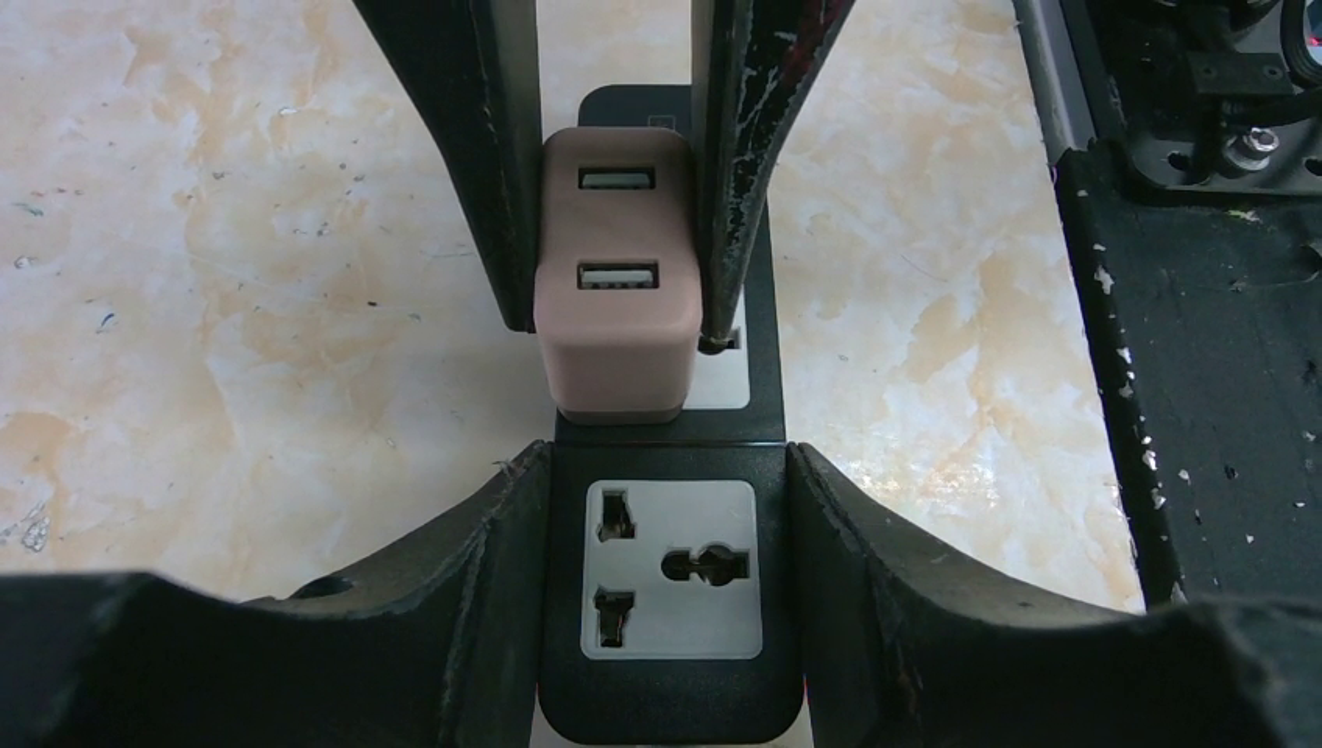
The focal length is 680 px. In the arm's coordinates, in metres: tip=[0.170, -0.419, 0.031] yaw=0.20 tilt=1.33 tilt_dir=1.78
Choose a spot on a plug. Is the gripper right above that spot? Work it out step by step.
Plug: at (618, 295)
Spot straight below the gripper: (672, 461)
Error right in the picture ≈ -0.006 m
Error up in the picture ≈ 0.007 m
Picture right, in the arm's axes = (cos(yaw), sin(yaw)) = (cos(0.20), sin(0.20)) = (0.980, 0.199)
Picture up, in the arm's axes = (-sin(yaw), cos(yaw)) = (-0.199, 0.980)
Move = error right × picture right + error up × picture up = -0.006 × (0.980, 0.199) + 0.007 × (-0.199, 0.980) = (-0.007, 0.006) m
Target = tip + move = (0.170, -0.419) + (-0.007, 0.006) = (0.163, -0.413) m
Length of the move = √((-0.007)² + 0.006²) = 0.009 m
Lined up (within 0.02 m)? 0.009 < 0.02, so yes
